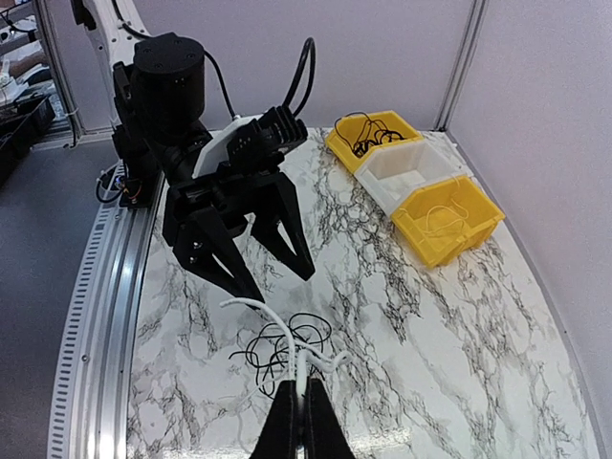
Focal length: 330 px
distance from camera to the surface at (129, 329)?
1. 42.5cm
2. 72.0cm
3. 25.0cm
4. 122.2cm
1
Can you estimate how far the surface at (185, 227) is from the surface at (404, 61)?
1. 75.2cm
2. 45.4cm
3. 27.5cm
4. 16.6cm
1
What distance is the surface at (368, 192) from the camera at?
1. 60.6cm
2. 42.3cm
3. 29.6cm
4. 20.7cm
1
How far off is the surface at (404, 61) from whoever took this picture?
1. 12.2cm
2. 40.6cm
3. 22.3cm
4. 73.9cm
4
